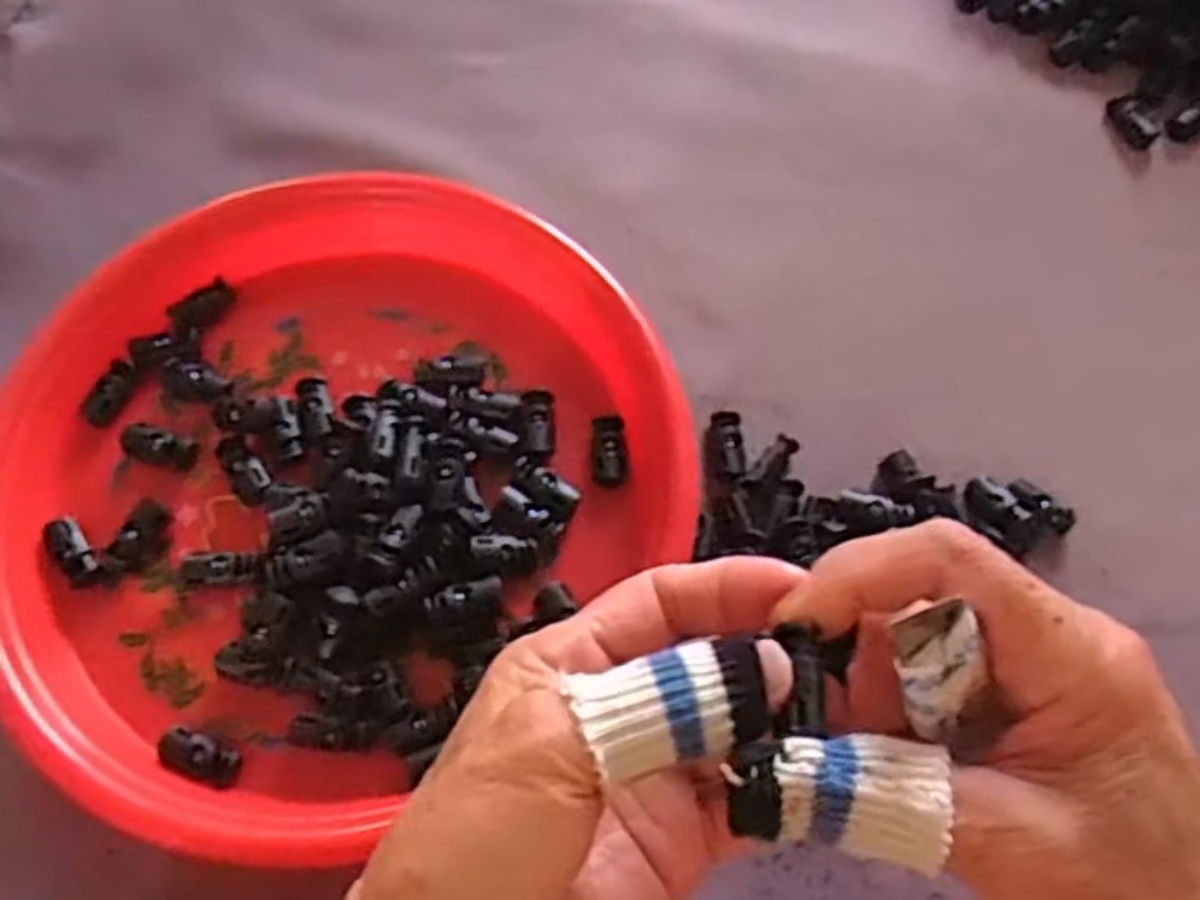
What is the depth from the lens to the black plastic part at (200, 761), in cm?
34.4
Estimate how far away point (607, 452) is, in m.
0.387
